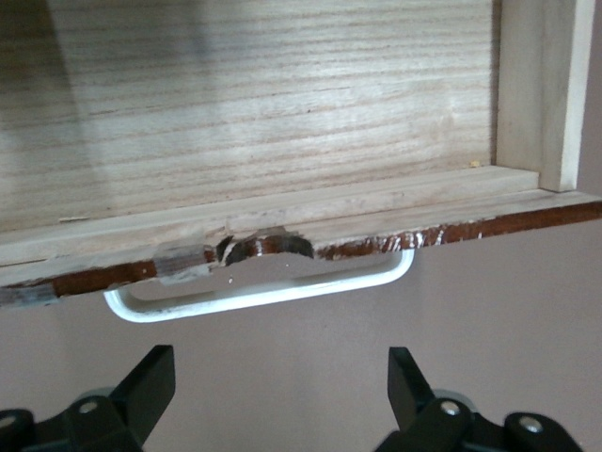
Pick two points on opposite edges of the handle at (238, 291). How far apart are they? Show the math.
Physical size ~ 16.0 cm
Endpoints: (110, 308), (408, 269)
Apparent size = sqrt((408 - 110)**2 + (308 - 269)**2) = 301 px
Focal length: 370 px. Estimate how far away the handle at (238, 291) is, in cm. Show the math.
Distance = focal length * physical size / apparent size = 370 * 16.0 / 301 = 19.7 cm
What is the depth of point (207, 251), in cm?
15.0
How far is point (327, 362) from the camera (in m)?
0.375
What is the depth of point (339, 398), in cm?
38.6
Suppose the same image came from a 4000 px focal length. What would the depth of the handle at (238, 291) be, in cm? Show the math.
Distance = focal length * physical size / apparent size = 4000 * 16.0 / 301 = 212.6 cm
